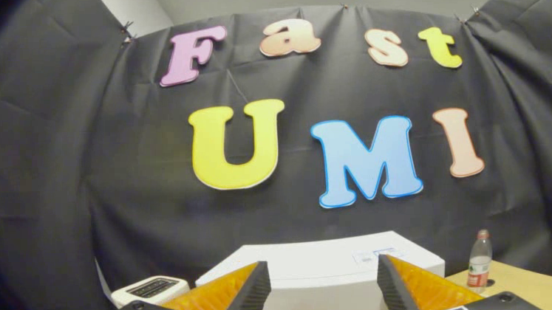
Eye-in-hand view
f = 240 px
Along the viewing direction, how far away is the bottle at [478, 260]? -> 0.389 m or so.
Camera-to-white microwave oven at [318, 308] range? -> 0.311 m or so.
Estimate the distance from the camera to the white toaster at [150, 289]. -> About 0.456 m from the camera.
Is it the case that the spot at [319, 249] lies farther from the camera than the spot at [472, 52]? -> No.
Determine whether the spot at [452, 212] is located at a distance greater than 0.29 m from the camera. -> Yes.
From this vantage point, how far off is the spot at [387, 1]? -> 1.587 m from the camera.
